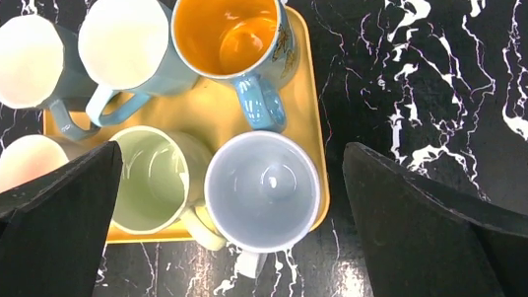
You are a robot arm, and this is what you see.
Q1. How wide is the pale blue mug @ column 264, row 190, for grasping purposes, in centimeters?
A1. 8.4 cm.

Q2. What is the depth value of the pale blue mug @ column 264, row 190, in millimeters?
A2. 346 mm.

